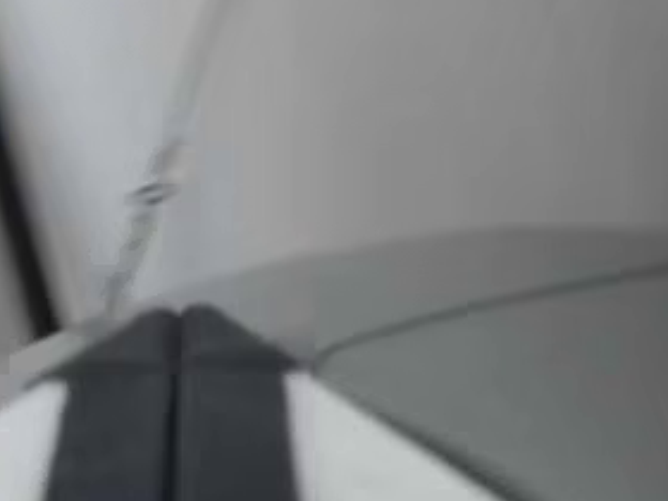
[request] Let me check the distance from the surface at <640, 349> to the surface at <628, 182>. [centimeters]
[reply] Around 14.2cm.
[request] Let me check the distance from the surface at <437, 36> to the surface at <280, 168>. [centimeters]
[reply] Around 12.0cm.
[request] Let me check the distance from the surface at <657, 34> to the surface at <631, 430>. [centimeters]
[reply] Around 15.9cm.
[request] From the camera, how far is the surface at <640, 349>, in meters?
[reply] 0.268m from the camera.
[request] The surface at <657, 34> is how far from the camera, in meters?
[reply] Looks like 0.376m.
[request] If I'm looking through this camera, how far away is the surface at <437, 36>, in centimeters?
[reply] Its depth is about 44.4cm.
